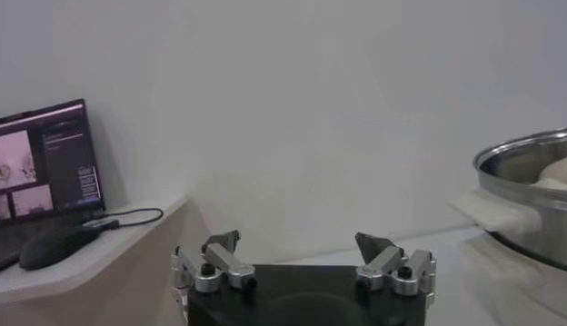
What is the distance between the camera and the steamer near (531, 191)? From the viewpoint of this photo, the steamer near (531, 191) is 10.6 inches away.
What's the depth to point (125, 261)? From where the picture was taken, point (125, 261) is about 28.7 inches away.
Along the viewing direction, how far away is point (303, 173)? From the viewpoint of this photo, point (303, 173) is 25.7 inches away.
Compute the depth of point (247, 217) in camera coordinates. Point (247, 217) has a depth from the camera of 26.8 inches.
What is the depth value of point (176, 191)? The picture puts point (176, 191) at a depth of 26.9 inches.
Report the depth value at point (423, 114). From the viewpoint of this photo, point (423, 114) is 24.0 inches away.
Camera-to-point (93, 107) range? Along the camera's viewing axis, point (93, 107) is 26.2 inches out.
